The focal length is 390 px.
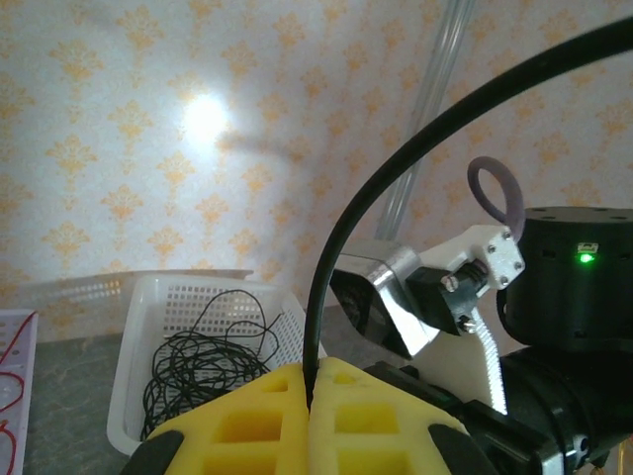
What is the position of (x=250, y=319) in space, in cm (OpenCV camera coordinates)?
(-11.0, 14.5, 70.2)

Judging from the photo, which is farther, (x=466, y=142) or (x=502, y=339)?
(x=466, y=142)

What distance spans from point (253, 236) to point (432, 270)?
619mm

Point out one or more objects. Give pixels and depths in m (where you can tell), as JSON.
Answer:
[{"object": "single black cable", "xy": [332, 245]}, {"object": "white basket", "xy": [138, 336], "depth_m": 0.521}]

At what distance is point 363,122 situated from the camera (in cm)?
77.0

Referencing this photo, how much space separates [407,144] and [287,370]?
53 mm

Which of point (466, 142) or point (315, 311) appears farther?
point (466, 142)

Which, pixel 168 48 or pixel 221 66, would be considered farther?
pixel 221 66

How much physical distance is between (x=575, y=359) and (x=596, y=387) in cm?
1.4

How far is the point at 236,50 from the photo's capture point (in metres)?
0.59

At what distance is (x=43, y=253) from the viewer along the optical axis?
21.82 inches

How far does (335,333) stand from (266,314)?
0.18 m

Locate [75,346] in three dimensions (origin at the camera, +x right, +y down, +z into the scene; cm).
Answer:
(-36.1, 16.6, 58.9)

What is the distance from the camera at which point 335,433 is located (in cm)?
6.2

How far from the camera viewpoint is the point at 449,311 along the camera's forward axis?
0.444 ft

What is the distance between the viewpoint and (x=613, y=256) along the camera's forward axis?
16.3cm

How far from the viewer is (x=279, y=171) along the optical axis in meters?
0.71

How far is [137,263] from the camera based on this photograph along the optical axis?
0.64 m
